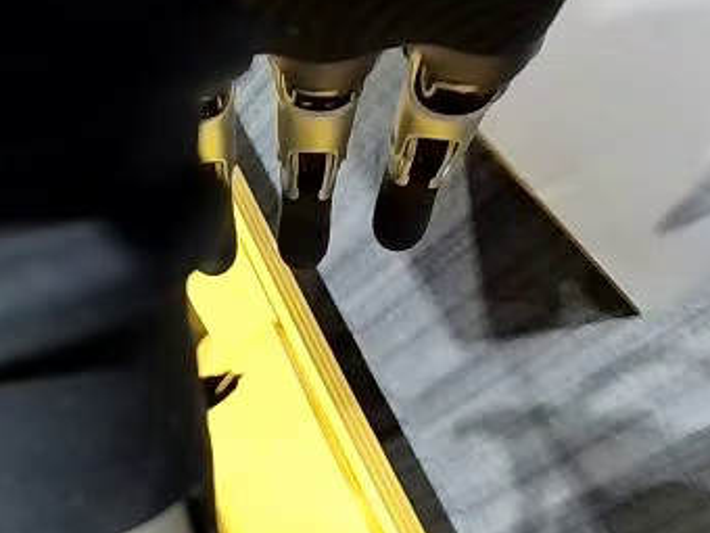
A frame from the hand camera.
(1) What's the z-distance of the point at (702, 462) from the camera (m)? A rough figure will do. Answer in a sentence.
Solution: The point at (702, 462) is at a depth of 0.54 m.
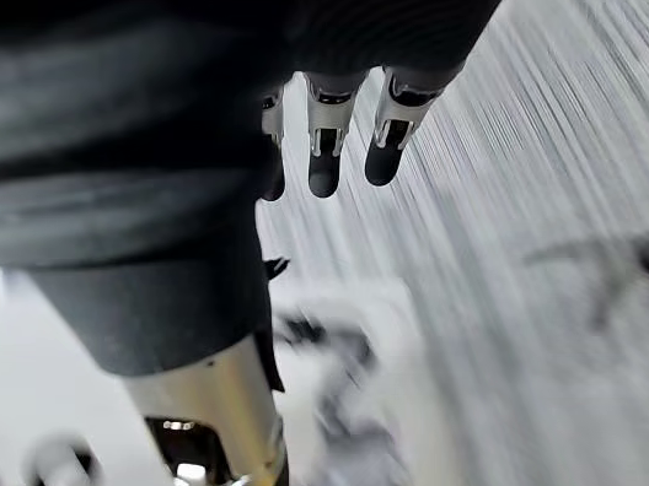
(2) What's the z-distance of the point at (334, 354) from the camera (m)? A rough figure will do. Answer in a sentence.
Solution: The point at (334, 354) is at a depth of 0.53 m.
